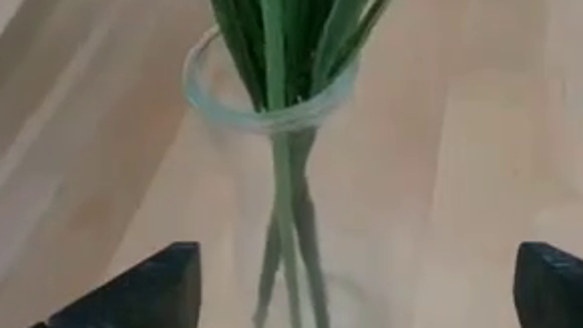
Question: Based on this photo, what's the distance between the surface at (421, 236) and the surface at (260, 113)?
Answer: approximately 16 centimeters

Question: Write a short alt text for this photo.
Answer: Green stems in a clear glass vase on a pale wooden surface

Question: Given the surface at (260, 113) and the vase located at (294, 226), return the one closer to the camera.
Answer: the surface at (260, 113)

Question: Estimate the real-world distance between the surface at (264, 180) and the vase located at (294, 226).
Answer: approximately 2 centimeters

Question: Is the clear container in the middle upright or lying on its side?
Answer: It is standing upright.

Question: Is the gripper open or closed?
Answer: Open, with its fingers wide apart.

